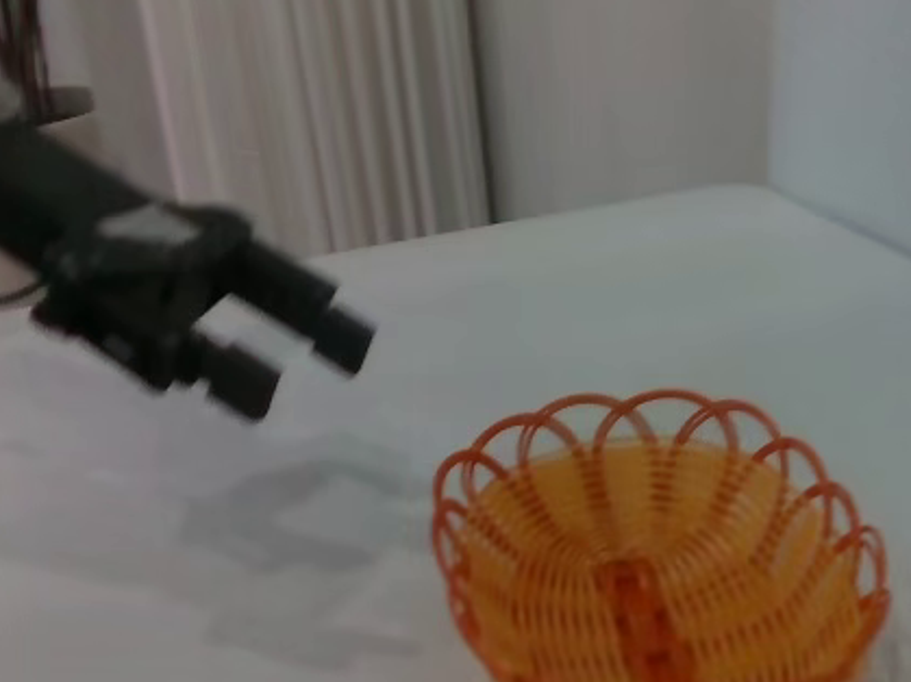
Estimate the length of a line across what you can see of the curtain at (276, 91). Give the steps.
Actual size: about 39.1 cm
Edges: (157, 102), (473, 74)
Size in pixels = sqrt((473 - 157)^2 + (102 - 74)^2) = 317 px
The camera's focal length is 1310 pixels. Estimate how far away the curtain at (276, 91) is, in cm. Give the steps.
Depth = focal length * actual size / size in pixels = 1310 * 39.1 / 317 = 161.6 cm
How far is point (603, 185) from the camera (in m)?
1.413
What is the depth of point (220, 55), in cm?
158.9
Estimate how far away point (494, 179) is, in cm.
178.3
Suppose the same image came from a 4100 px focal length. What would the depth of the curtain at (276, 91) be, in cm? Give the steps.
Depth = focal length * actual size / size in pixels = 4100 * 39.1 / 317 = 505.7 cm
